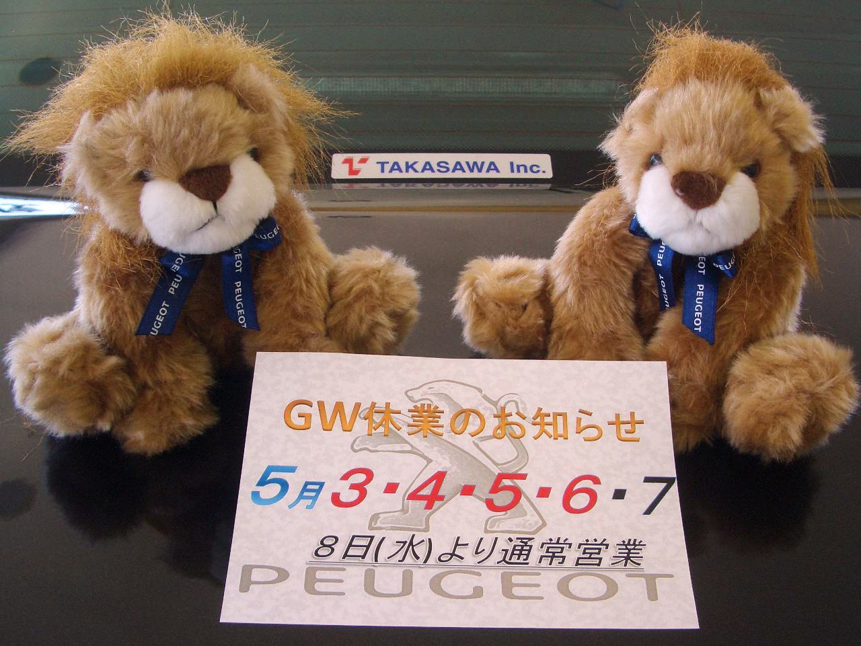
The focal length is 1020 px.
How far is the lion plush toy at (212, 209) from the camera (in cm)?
46.1
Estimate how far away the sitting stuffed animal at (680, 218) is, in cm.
46.1
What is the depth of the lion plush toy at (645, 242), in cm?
46.1
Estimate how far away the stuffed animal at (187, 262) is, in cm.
46.1
